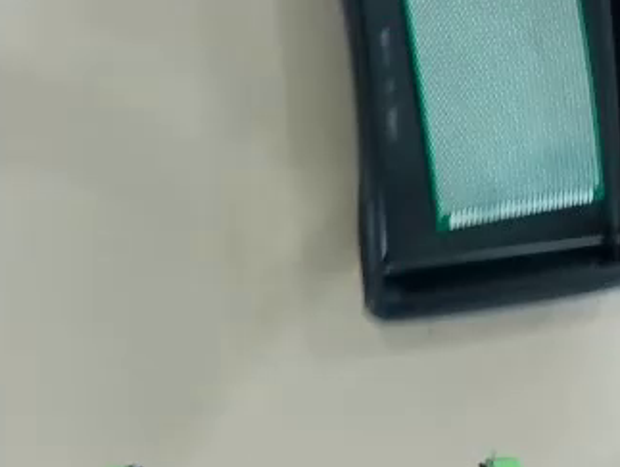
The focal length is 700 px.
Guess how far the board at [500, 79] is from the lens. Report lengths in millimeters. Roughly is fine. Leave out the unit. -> 285
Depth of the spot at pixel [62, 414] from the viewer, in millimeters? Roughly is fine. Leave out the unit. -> 301
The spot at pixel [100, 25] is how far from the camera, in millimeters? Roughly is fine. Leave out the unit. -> 269
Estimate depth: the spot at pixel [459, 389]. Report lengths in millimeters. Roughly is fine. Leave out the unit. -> 313
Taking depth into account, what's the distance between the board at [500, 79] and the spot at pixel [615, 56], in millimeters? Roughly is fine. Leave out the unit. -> 56
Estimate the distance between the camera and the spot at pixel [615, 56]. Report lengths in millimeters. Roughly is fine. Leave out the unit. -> 282
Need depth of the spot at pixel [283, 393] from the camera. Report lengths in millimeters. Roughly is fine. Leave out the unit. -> 307
